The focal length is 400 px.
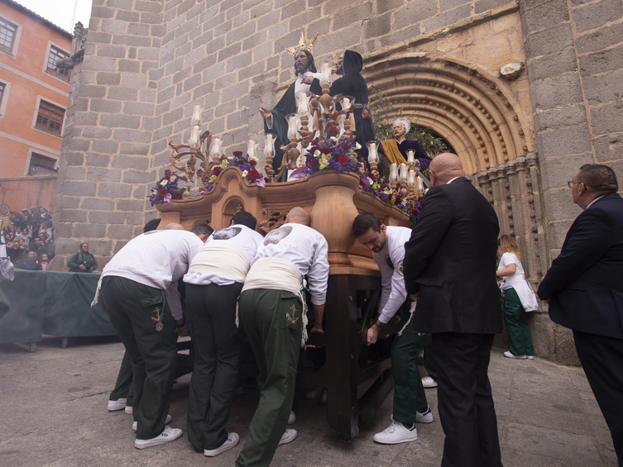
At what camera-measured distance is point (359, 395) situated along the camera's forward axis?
9.29ft

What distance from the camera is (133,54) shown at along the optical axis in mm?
9519

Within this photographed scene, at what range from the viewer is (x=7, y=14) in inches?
284

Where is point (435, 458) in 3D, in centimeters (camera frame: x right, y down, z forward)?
(74, 134, 238)

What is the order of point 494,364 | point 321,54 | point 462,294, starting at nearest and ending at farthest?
point 462,294
point 494,364
point 321,54

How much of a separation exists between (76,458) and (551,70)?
629 cm

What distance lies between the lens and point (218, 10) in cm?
901

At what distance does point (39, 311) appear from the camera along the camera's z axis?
17.7ft

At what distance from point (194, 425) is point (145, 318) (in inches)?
30.0

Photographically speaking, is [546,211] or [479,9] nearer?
[546,211]

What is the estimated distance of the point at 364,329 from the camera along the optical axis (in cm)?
287

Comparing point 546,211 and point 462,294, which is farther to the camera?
point 546,211

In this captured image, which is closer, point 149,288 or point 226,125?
point 149,288

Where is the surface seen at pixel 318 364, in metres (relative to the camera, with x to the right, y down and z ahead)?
(0.05, 1.00, 3.05)

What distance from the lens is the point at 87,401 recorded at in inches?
132

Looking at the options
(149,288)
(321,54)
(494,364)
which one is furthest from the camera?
(321,54)

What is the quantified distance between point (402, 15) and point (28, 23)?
807 centimetres

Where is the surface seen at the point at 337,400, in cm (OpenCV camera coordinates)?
(17, 106, 254)

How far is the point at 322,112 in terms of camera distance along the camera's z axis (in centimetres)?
397

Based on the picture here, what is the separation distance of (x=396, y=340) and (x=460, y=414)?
0.92 meters

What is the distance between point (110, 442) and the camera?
2.57m

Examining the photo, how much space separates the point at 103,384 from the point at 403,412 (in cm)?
294

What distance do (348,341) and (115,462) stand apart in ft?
5.01
